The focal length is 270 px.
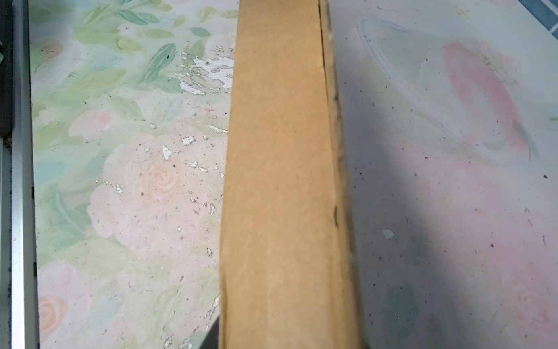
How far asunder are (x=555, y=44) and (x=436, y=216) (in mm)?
367

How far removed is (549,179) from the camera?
1.026 ft

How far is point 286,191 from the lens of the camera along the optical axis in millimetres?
86

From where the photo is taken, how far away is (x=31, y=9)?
34.9 cm

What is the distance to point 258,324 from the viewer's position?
0.238ft

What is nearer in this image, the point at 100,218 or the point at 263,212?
the point at 263,212

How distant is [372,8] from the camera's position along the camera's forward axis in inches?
15.99

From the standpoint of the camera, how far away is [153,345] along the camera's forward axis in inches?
8.59

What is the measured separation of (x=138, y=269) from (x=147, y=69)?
21.6 cm

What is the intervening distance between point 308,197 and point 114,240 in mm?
232

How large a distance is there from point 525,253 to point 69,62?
0.534 m

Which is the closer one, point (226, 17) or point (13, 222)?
point (13, 222)

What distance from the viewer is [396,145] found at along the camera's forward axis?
0.312 metres

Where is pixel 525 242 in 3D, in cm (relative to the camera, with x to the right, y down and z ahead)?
(25.3, 6.5, 27.9)

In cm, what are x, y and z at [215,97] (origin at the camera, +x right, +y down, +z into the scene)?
(-7.3, -8.3, 31.7)

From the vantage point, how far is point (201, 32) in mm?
356

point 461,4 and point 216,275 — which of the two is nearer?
point 216,275

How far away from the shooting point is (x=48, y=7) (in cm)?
35.2

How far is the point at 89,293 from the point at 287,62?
24.2 centimetres

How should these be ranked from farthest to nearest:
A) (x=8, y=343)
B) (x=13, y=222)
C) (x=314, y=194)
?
1. (x=13, y=222)
2. (x=8, y=343)
3. (x=314, y=194)

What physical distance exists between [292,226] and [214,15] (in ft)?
1.231

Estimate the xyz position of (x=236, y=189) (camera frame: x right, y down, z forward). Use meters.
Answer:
(-0.014, 0.005, 0.092)

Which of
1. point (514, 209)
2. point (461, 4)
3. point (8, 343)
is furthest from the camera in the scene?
point (461, 4)
